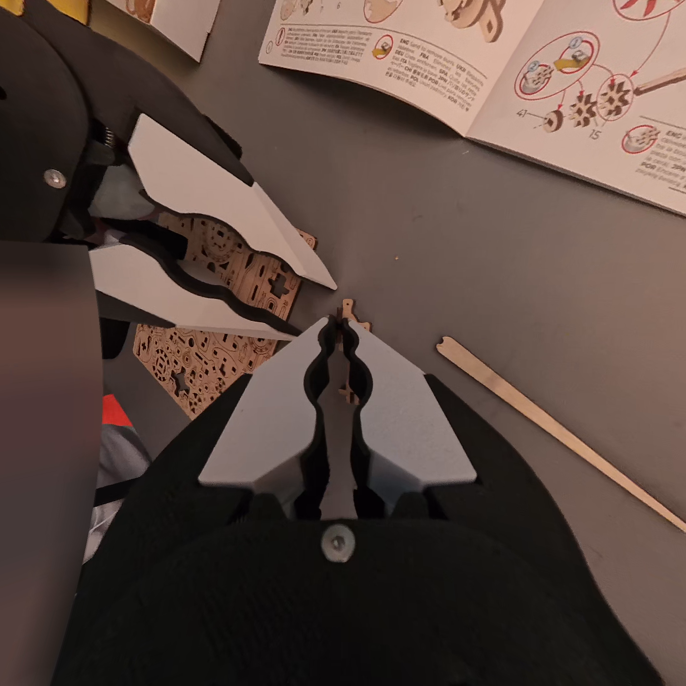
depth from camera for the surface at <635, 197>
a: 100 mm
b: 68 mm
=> a
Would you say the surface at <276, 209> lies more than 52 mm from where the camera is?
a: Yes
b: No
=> a
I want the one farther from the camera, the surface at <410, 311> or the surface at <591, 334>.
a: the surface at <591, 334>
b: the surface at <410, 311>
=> b
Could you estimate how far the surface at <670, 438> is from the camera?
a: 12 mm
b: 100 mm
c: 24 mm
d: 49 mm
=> b
